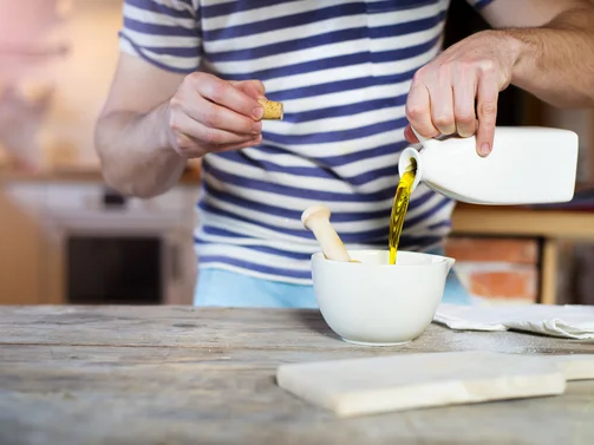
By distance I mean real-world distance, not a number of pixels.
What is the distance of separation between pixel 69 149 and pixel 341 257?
11.8 feet

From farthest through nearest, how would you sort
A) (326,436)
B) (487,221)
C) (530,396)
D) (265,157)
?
1. (487,221)
2. (265,157)
3. (530,396)
4. (326,436)

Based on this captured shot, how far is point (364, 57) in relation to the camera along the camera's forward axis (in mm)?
1228

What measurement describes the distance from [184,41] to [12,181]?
2.51m

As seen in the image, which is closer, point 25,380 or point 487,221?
point 25,380

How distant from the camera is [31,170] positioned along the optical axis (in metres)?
4.13

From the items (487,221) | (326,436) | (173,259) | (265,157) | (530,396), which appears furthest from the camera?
(173,259)

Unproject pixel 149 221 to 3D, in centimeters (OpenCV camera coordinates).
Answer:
(-67, -1, 349)

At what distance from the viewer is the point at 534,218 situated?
6.57ft

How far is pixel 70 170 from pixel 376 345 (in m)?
3.36

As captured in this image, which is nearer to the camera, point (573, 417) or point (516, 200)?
point (573, 417)

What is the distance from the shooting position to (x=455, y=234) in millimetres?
2084

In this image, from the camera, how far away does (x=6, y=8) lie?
429cm

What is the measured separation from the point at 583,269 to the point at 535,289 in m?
2.22

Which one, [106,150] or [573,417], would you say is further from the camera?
[106,150]

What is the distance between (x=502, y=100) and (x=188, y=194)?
1.75 meters

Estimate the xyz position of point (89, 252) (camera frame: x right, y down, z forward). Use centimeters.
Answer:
(-96, 14, 354)

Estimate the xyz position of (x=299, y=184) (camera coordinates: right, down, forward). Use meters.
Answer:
(0.00, -0.06, 1.25)

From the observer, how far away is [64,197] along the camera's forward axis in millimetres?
3548

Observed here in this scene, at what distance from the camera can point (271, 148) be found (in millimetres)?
1269

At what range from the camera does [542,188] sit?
0.91 m

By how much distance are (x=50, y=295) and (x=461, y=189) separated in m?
3.08

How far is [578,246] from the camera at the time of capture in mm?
4028
